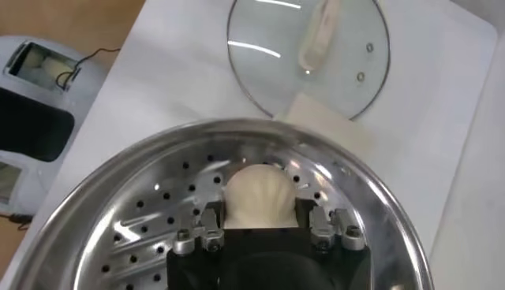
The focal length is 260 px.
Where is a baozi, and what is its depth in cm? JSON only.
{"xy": [256, 197], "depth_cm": 22.6}
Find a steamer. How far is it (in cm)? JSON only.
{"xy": [119, 177], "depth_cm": 24.4}
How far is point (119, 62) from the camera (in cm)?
39.0
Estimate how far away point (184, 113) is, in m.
0.400
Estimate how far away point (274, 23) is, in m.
0.431
